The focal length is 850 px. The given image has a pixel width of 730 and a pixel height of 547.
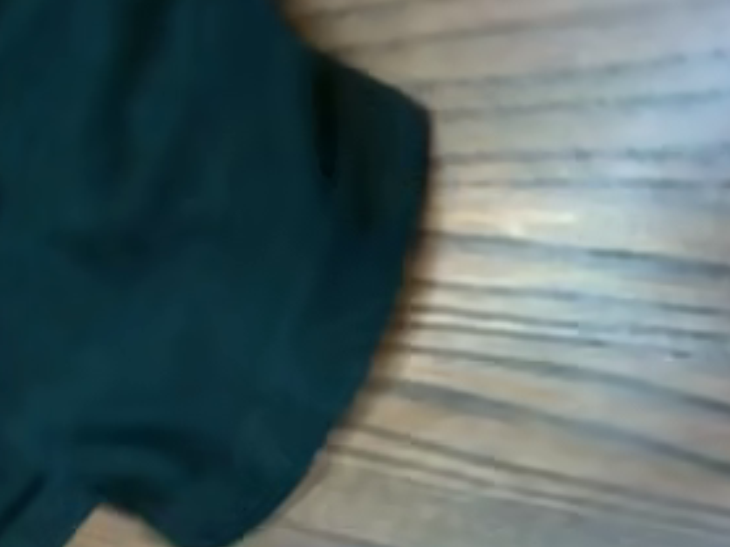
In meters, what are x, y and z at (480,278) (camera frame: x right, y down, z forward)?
(0.021, 0.001, 0.167)

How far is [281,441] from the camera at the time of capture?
18.1 cm

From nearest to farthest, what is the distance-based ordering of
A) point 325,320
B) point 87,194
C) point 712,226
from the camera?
point 712,226 < point 325,320 < point 87,194

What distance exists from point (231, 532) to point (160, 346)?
0.148 ft

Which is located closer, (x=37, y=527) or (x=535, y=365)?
(x=535, y=365)

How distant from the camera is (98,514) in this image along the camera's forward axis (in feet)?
0.67

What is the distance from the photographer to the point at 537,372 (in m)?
0.16

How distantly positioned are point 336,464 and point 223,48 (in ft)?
0.30

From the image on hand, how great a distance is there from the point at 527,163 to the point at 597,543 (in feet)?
0.23

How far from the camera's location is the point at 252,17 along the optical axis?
0.582 feet

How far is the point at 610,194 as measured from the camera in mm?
158

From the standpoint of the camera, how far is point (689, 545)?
0.15 meters

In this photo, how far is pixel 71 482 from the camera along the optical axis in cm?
20.3

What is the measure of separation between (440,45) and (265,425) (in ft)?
0.28

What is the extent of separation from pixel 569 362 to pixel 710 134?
1.77 inches

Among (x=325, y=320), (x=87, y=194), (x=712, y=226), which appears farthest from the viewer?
(x=87, y=194)

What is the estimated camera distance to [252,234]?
7.08 inches

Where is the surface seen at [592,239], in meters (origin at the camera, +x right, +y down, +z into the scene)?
(0.040, -0.006, 0.160)

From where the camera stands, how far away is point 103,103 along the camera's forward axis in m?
0.20

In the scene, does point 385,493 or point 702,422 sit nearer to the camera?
point 702,422

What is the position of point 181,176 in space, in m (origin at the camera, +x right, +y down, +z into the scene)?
(-0.041, -0.021, 0.187)

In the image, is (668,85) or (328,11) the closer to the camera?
(668,85)

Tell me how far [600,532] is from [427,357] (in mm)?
45
